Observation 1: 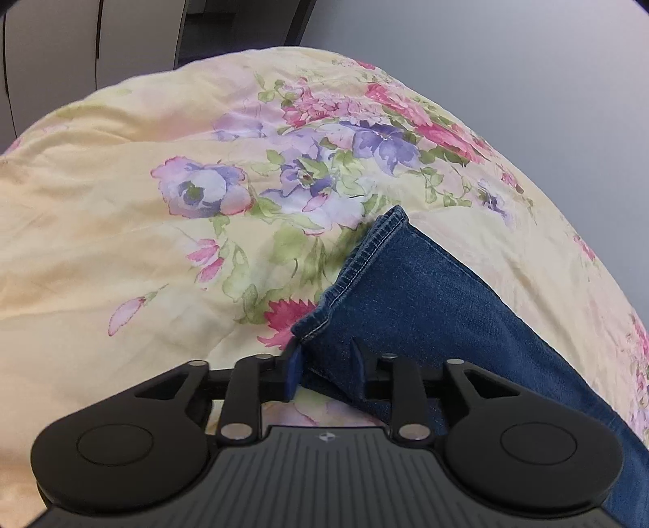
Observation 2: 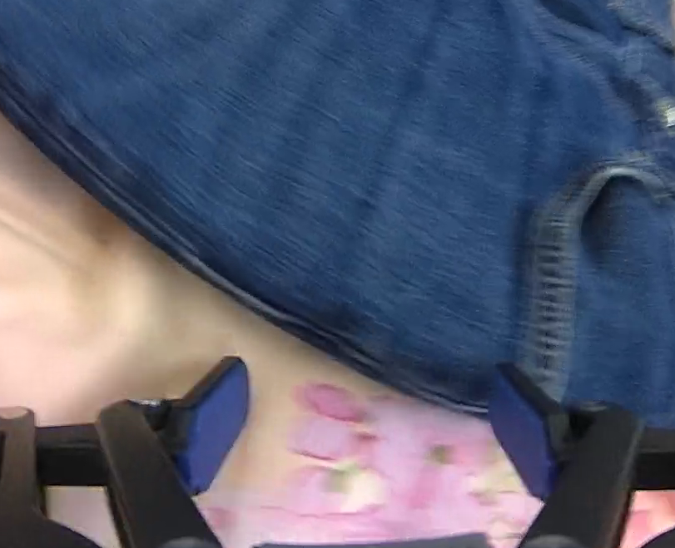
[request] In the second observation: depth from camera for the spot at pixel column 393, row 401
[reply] 19.4cm from the camera.
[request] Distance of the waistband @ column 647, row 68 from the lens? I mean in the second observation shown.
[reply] It's about 32.6cm away.
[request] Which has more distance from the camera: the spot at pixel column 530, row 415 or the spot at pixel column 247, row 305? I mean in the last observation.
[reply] Looks like the spot at pixel column 247, row 305.
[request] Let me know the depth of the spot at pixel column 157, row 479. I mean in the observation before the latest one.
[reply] Maybe 4.1cm.
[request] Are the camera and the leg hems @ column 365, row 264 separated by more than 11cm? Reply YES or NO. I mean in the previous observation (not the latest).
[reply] YES
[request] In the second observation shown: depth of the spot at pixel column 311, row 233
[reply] About 18.6cm.
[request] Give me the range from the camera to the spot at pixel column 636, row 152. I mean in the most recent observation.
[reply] It's about 27.4cm away.
